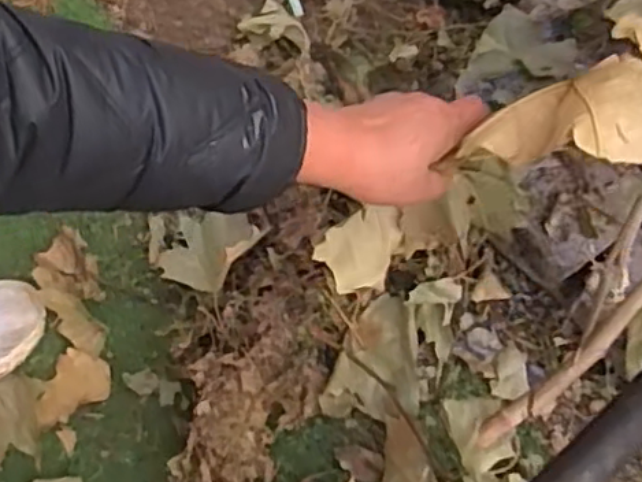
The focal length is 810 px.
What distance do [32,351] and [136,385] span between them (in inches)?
4.54

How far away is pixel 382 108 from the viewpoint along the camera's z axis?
1.763 feet

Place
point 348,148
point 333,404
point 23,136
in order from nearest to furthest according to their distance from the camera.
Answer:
point 23,136 → point 348,148 → point 333,404

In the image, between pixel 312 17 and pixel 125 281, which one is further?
pixel 312 17

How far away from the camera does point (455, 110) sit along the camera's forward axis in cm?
55.7

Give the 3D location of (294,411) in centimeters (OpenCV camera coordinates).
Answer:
(-2.5, 15.9, 75.1)

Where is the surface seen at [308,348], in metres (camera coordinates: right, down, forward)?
(-0.013, 0.102, 0.770)

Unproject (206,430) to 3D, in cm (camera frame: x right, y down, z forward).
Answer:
(-10.3, 16.9, 71.1)

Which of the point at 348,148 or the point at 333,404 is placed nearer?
the point at 348,148

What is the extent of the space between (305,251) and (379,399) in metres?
0.158

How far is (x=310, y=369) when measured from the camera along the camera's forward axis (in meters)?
0.773

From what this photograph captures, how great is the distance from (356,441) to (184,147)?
439mm

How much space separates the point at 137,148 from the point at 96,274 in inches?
17.10

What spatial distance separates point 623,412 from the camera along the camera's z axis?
411 millimetres

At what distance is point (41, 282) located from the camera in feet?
2.673

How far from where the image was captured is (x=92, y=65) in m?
0.387

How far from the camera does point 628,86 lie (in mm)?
494

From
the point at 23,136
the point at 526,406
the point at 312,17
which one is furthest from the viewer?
the point at 312,17

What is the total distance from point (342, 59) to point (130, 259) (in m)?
0.317

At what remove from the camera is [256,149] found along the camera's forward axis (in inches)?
17.72

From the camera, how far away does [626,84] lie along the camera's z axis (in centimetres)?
49.7

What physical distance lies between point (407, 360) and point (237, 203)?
1.206 feet

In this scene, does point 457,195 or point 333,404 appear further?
point 333,404
